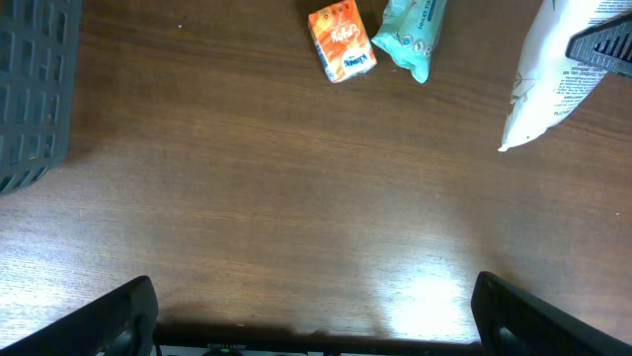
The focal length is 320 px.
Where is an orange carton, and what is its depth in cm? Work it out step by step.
Position in the image: (337, 28)
Endpoints: (317, 50), (365, 32)
Span in pixels = √((365 − 317)² + (50 − 32)²) = 51 px
True span ≈ 5.5 cm
Depth = focal length × true span / span in pixels = 320 × 5.5 / 51 = 34.5 cm
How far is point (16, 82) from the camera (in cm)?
24.1
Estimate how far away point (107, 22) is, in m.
0.33
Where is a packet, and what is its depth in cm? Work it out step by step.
Position in the image: (556, 82)
Endpoints: (520, 57), (593, 86)
Span in pixels = √((593 − 520)² + (86 − 57)²) = 79 px
True span ≈ 6.2 cm
Depth = focal length × true span / span in pixels = 320 × 6.2 / 79 = 25.1 cm
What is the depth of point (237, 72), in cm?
35.8
